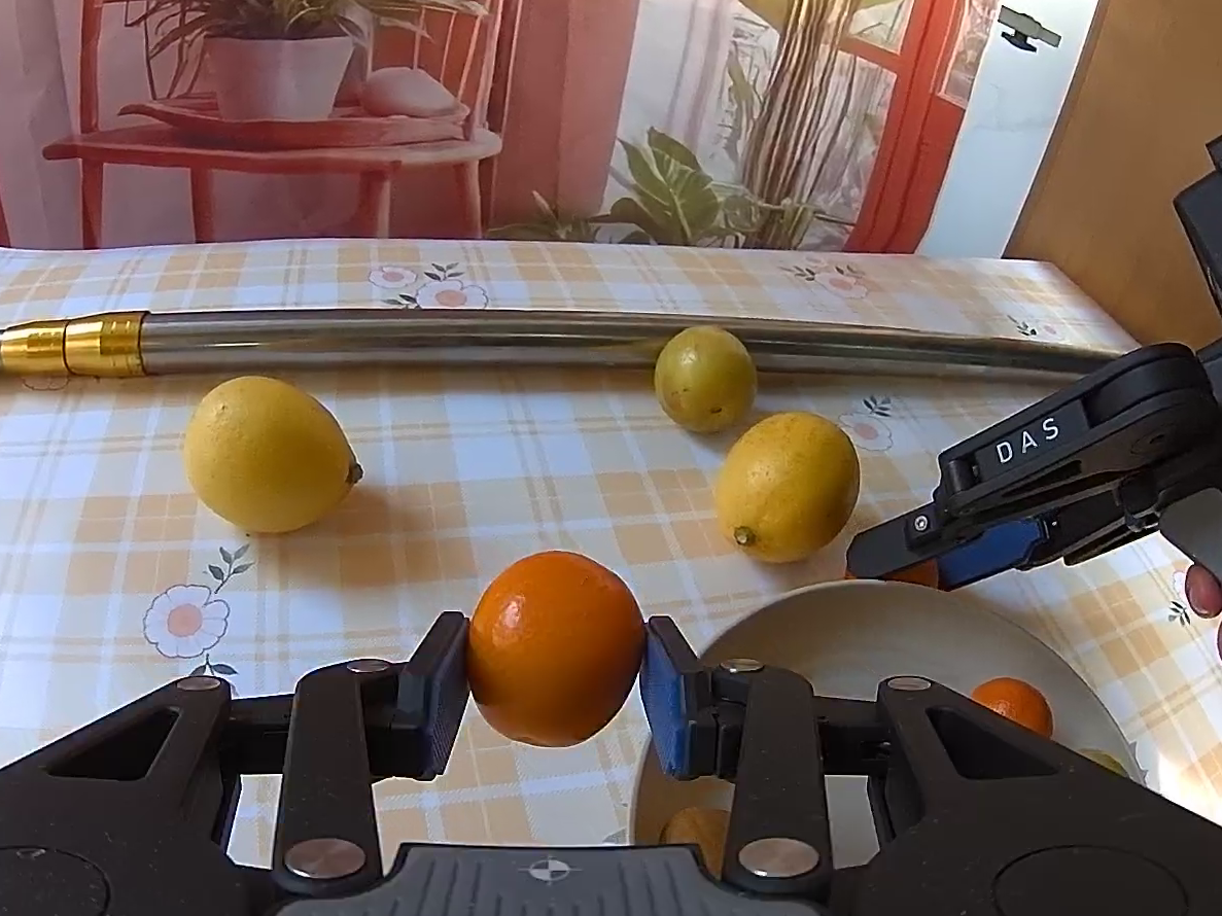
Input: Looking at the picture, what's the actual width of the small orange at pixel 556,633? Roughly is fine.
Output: about 3 cm
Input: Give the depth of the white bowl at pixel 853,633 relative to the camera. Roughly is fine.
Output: about 26 cm
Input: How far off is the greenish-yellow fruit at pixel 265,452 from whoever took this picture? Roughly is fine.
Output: about 25 cm
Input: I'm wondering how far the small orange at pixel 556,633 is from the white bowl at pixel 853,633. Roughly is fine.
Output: about 16 cm
